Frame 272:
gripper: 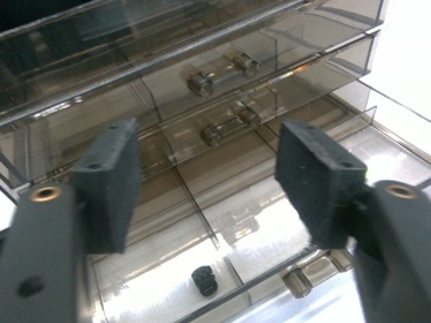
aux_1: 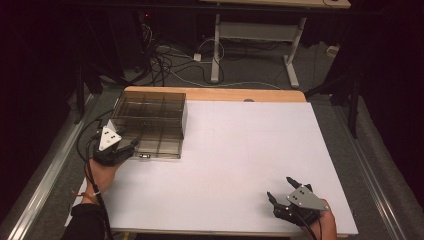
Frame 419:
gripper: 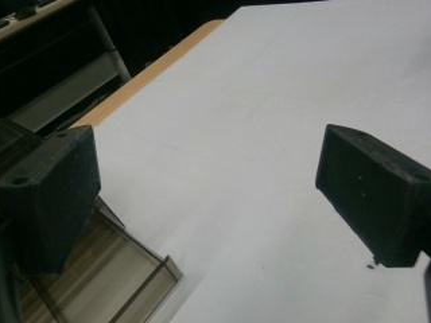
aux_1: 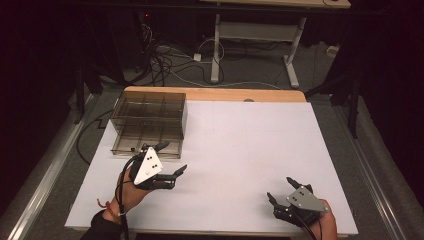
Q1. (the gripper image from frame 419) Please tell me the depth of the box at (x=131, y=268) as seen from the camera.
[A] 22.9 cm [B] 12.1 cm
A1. A

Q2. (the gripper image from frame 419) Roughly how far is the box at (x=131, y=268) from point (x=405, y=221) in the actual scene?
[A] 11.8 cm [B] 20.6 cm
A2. B

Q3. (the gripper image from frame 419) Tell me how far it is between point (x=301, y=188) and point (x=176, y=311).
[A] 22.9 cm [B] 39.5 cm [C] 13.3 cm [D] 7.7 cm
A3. C

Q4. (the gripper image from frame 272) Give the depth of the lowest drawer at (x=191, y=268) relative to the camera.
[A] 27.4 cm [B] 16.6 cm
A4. B

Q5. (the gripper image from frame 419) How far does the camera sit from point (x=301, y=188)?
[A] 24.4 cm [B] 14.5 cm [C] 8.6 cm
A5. A

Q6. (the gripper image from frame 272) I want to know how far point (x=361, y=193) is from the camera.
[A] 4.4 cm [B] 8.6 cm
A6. B

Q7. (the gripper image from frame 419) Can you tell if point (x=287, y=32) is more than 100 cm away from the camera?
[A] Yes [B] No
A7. B

